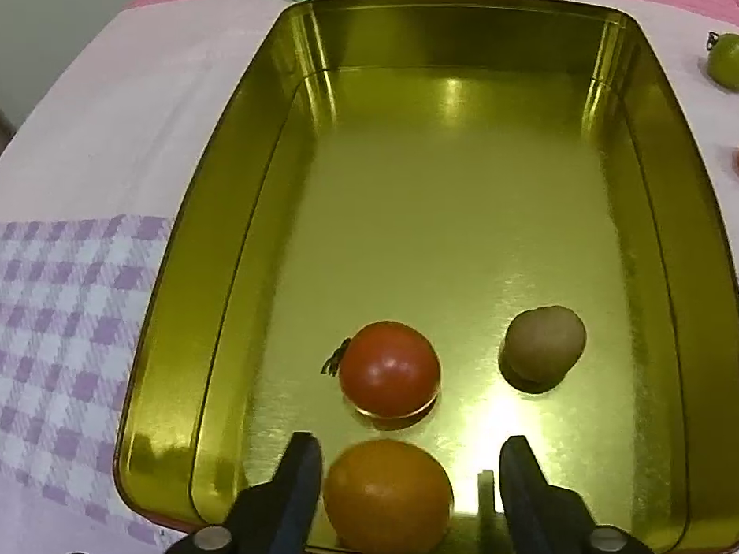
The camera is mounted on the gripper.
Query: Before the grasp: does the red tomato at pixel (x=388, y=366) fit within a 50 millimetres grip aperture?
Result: Yes.
